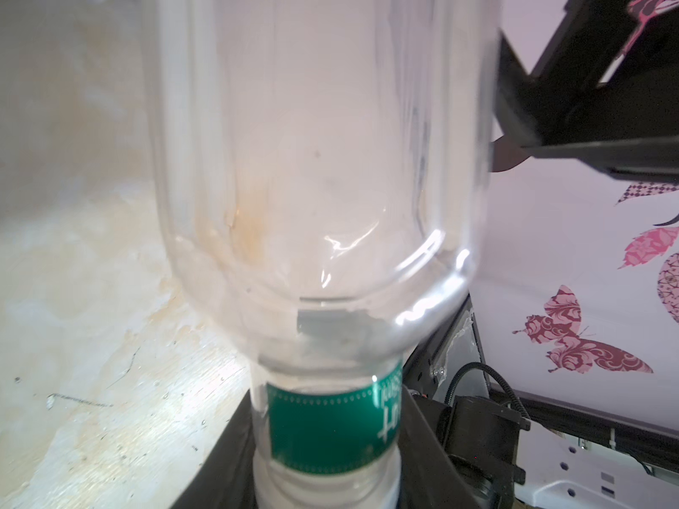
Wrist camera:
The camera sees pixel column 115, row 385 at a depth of 7.4 in.
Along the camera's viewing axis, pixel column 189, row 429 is 8.8 in out.
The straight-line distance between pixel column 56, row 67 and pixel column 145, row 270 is 5.3 in.
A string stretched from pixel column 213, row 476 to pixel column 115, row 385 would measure 7.2 in.
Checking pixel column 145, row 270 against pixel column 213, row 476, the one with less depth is pixel column 213, row 476.
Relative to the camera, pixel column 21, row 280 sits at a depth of 6.1 in.
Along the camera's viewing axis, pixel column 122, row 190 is 7.5 in out.
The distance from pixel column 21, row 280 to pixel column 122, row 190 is 2.9 in.
